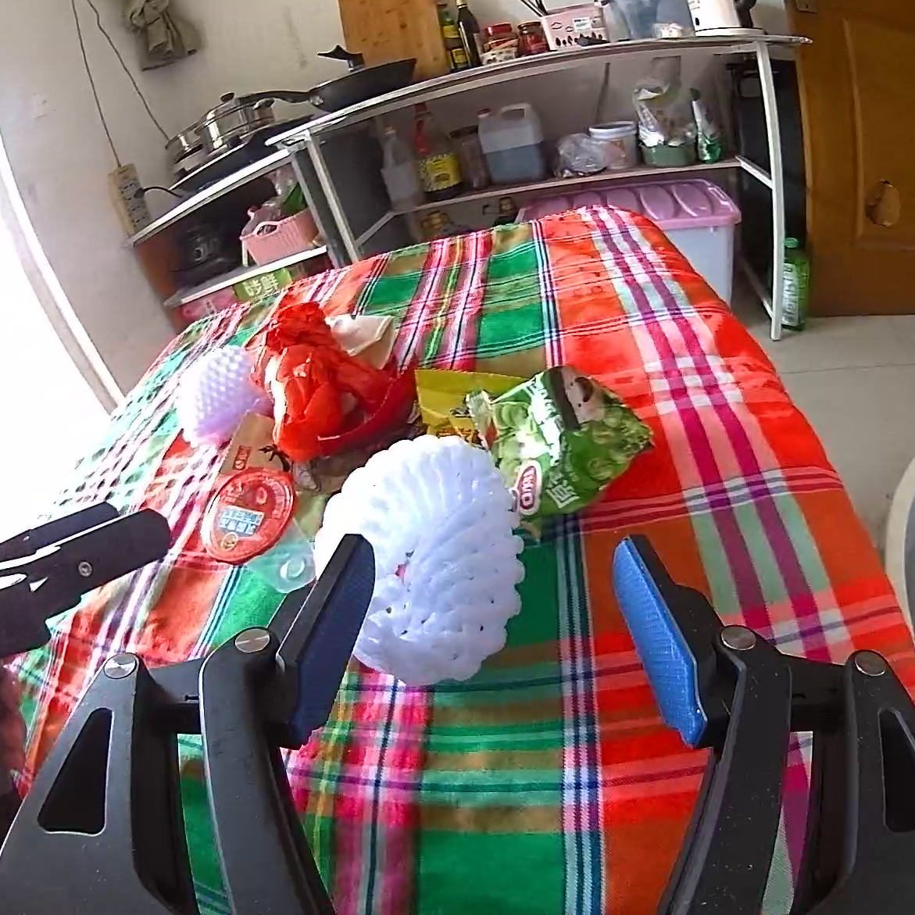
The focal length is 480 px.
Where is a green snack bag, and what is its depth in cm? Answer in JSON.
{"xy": [561, 437], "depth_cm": 17.0}
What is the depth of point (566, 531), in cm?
17.7
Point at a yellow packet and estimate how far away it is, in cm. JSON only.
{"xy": [439, 387], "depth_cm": 21.4}
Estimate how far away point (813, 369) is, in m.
0.921
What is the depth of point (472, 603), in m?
0.128
